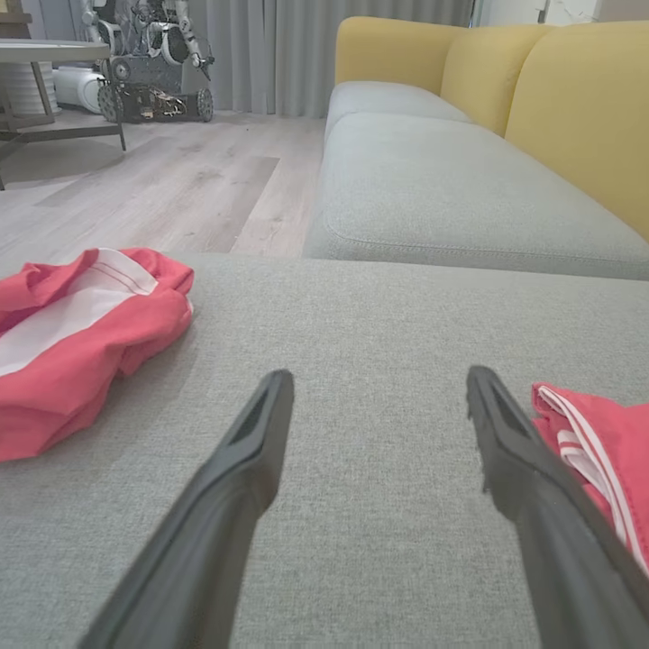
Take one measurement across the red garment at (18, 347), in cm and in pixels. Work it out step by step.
Real span: about 8.9 cm
Edge pixels: (0, 281), (46, 449)
Span in pixels = sqrt((46 - 0)^2 + (449 - 281)^2) = 174 px
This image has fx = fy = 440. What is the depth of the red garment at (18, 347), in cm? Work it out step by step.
Distance = focal length * real span / span in pixels = 440 * 8.9 / 174 = 22.5 cm
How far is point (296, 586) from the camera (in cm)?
18.9
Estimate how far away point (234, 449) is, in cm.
8.0
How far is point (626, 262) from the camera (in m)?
0.66
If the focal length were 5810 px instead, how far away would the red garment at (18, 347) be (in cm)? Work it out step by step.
Distance = focal length * real span / span in pixels = 5810 * 8.9 / 174 = 297.2 cm
